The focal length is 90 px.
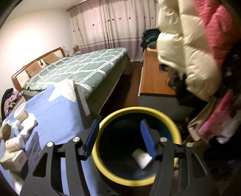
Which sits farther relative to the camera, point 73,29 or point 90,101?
point 73,29

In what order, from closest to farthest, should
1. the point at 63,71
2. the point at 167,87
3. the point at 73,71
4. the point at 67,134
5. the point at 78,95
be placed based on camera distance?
the point at 67,134
the point at 78,95
the point at 167,87
the point at 73,71
the point at 63,71

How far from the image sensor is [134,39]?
228.9cm

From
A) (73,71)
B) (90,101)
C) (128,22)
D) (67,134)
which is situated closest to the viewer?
(67,134)

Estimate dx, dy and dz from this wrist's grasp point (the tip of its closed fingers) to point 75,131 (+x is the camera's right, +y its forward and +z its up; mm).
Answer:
(-110, 71, -46)

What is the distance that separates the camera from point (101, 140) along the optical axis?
242 mm

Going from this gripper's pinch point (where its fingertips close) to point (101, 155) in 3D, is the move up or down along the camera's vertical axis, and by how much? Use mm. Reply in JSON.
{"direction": "down", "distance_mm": 122}

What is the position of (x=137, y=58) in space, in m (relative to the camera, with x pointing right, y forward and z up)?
(0.545, 2.608, 1.228)

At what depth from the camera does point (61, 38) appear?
2177mm

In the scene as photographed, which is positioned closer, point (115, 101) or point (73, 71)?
point (73, 71)

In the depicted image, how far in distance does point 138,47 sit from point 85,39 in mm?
1841

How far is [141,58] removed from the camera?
2.570m

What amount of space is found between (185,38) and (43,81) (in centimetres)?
179.0

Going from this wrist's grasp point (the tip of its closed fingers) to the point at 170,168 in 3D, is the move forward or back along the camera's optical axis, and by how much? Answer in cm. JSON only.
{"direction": "back", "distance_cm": 8.8}

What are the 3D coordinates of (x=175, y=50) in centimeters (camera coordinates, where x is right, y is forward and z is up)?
(15.8, 20.2, 13.6)

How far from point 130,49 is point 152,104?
2451 millimetres

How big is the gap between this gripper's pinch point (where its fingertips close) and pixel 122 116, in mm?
168

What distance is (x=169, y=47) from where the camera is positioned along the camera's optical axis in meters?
0.215

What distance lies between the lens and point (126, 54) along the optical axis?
1846 mm

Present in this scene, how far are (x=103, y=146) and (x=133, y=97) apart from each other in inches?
53.36

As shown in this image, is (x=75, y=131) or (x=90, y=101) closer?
(x=75, y=131)

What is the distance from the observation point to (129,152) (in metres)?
0.348

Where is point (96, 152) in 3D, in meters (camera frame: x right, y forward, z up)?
(-0.057, 0.192, -0.131)

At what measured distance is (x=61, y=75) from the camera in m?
1.111

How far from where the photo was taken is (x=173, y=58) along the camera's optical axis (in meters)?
0.225

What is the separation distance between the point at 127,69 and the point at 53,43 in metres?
2.529

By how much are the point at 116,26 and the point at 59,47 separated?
6.361 feet
